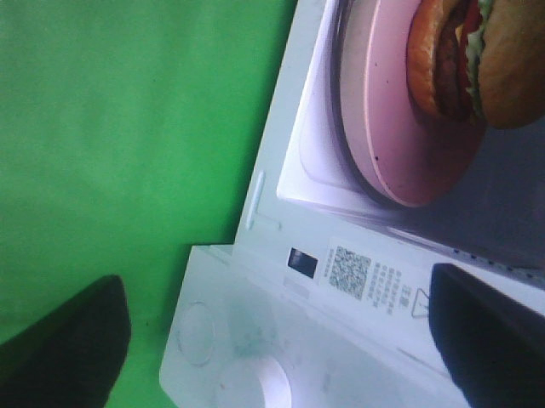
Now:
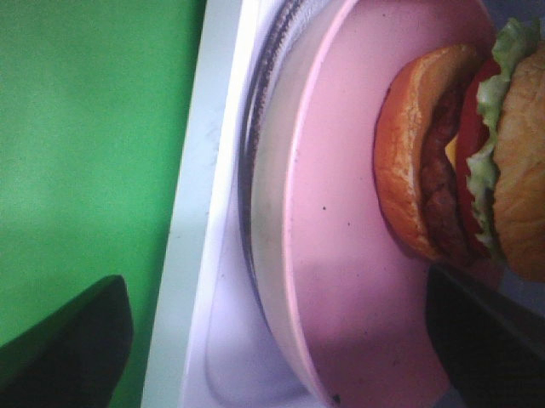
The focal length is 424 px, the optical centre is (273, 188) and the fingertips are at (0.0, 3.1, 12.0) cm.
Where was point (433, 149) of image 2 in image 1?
[448, 32]
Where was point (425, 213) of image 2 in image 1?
[436, 77]
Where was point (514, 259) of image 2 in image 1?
[486, 103]
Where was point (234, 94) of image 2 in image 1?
out of view
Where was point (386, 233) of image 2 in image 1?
[407, 100]
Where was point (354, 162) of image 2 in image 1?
[396, 41]
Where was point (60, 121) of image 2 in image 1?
out of view
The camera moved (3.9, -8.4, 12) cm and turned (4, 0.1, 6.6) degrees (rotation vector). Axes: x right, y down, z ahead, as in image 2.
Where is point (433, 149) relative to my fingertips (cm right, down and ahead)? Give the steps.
Match in image 1: (448, 32)
Lens distortion: small
With the camera's turn undone = (448, 32) rotated by (-4, -0.1, -6.6) degrees = (426, 46)
Shift in y = 46 − 149 = -103 px
Pixels from centre = 46 − 188 = -142 px
Depth = (focal length × move down − pixels from centre × move ahead) ÷ shift = (424 × (-8.4) − (-142) × 12) ÷ (-103) = (-3561.6 − (-1704)) ÷ (-103) = -1857.6 ÷ (-103) = 18.0 cm
Right of the camera = (x − centre x) × depth ÷ focal length = (433 − 273) × 18.0 ÷ 424 = 6.8 cm
Down from the camera = (y − centre y) × depth ÷ focal length = (149 − 188) × 18.0 ÷ 424 = -1.7 cm
From the fingertips = (right, down, depth) − fingertips = (6.8, -1.7, 18.0) − (0.0, 3.1, 12.0) = (6.8, -4.8, 6.0) cm
Between the fingers? no
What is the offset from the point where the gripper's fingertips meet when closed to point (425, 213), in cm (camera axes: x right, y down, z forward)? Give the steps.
Match in image 1: (436, 77)
Lens distortion: small
With the camera's turn undone = (436, 77) rotated by (-4, -0.1, -6.6) degrees = (420, 91)
Shift in y = 91 − 213 = -122 px
Pixels from centre = 91 − 188 = -97 px
Depth = (focal length × move down − pixels from centre × move ahead) ÷ shift = (424 × (-8.4) − (-97) × 12) ÷ (-122) = (-3561.6 − (-1164)) ÷ (-122) = -2397.6 ÷ (-122) = 19.7 cm
Right of the camera = (x − centre x) × depth ÷ focal length = (425 − 273) × 19.7 ÷ 424 = 7.1 cm
Down from the camera = (y − centre y) × depth ÷ focal length = (213 − 188) × 19.7 ÷ 424 = 1.2 cm
From the fingertips = (right, down, depth) − fingertips = (7.1, 1.2, 19.7) − (0.0, 3.1, 12.0) = (7.1, -1.9, 7.7) cm
Between the fingers? no
